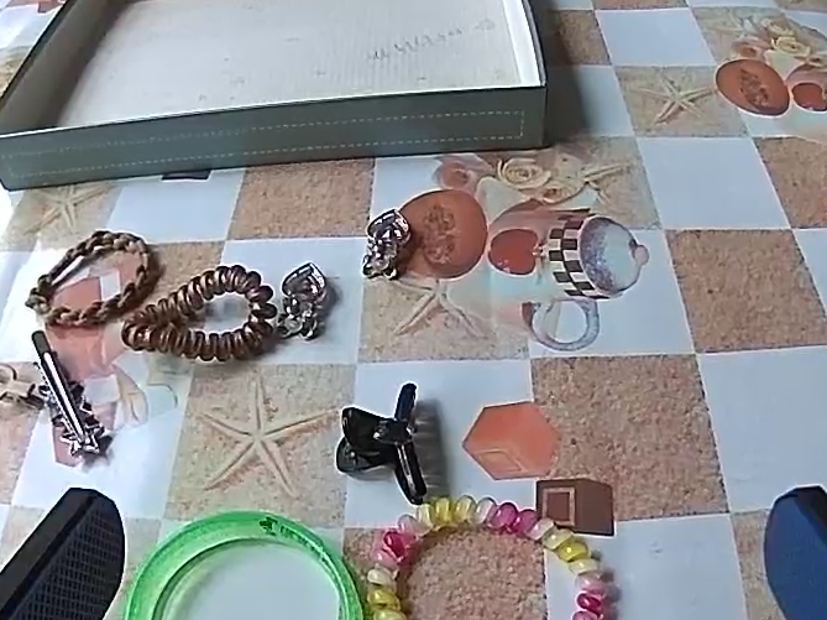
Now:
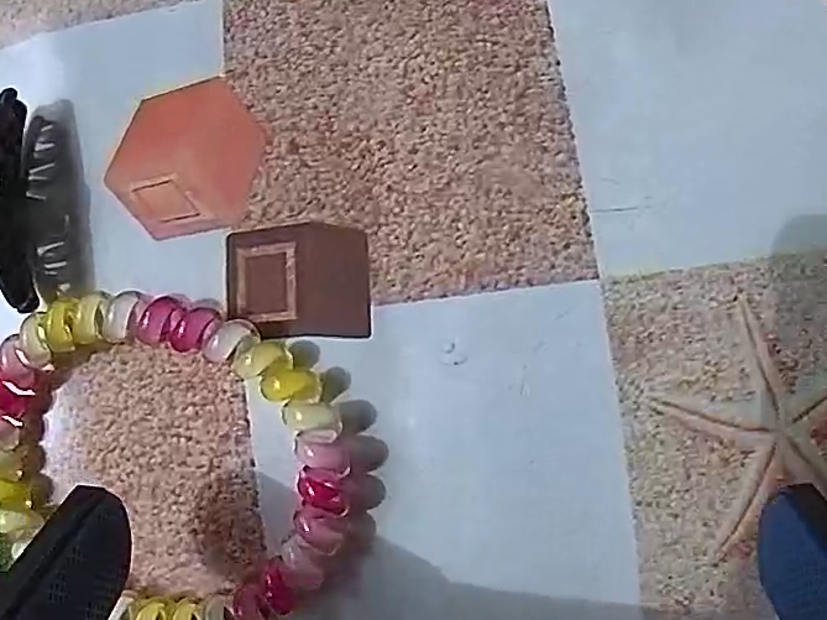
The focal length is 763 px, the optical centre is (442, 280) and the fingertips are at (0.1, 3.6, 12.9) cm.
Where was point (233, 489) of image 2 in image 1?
[531, 612]
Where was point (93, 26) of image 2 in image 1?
[450, 362]
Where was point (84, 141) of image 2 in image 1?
[448, 423]
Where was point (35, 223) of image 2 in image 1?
[420, 460]
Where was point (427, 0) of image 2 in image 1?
[640, 375]
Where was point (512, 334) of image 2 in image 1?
[685, 538]
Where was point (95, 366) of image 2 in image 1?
[452, 541]
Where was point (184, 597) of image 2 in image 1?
out of view
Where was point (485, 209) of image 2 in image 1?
[671, 479]
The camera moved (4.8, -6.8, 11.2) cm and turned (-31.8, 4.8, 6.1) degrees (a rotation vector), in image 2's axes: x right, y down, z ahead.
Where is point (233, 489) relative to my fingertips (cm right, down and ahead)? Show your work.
Same point in image 1: (531, 612)
Lens distortion: significant, but it mostly cancels in the depth
Corrected for the turn = (531, 612) rotated by (31.8, -4.8, -6.1) degrees = (471, 162)
Shift in y = 162 - 489 = -327 px
Pixels from centre = 162 - 280 = -118 px
Depth = (focal length · move down - pixels from centre · move ahead) / shift = (763 · (-6.8) - (-118) · 11.2) / (-327) = (-5188.4 - (-1321.6)) / (-327) = -3866.8 / (-327) = 11.8 cm
Right of the camera ≈ -3.4 cm
Down from the camera ≈ 3.4 cm
From the fingertips = (right, down, depth) - fingertips = (-3.4, 3.4, 11.8) - (0.1, 3.6, 12.9) = (-3.5, -0.2, -1.1) cm
Between the fingers? maybe
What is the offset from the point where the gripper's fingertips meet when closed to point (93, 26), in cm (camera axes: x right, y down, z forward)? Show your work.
Same point in image 1: (450, 362)
Lens distortion: too large to triangulate
Depth by eye ≈ 14.2 cm
Right of the camera ≈ -7.3 cm
Down from the camera ≈ -5.3 cm
From the fingertips = (right, down, depth) - fingertips = (-7.3, -5.3, 14.2) - (0.1, 3.6, 12.9) = (-7.4, -8.9, 1.3) cm
Between the fingers? no
